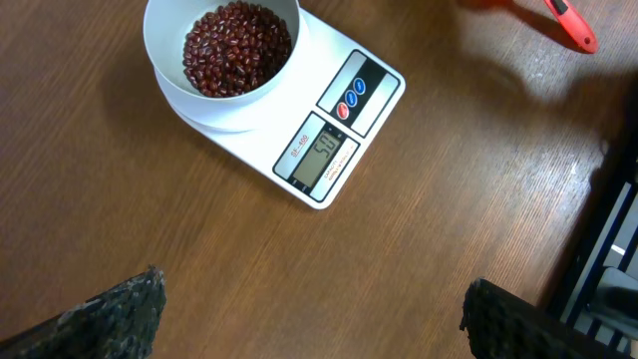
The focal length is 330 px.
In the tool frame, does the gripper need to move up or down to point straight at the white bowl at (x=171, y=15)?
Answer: up
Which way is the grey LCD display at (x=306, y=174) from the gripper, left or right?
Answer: left
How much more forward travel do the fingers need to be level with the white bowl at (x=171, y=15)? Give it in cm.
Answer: approximately 23.2 centimeters
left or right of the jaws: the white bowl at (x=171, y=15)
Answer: left
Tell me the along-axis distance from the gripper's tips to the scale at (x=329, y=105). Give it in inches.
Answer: approximately 9.2 inches
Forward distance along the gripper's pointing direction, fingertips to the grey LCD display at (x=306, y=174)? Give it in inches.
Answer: approximately 7.9 inches
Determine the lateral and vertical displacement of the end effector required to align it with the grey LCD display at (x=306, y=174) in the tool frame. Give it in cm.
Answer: left: 1.2 centimeters, down: 5.4 centimeters
